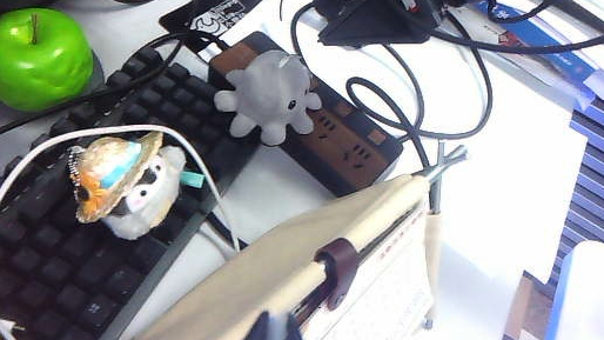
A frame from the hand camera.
lateral correction for the octopus at (268, 95)	left
fingertips to the tan organiser at (294, 275) (centimetres)	18
required lateral move for the green apple at (34, 57)	left
sideways move to the straw-hatted plush at (126, 178) (centimetres; positive means left)	12
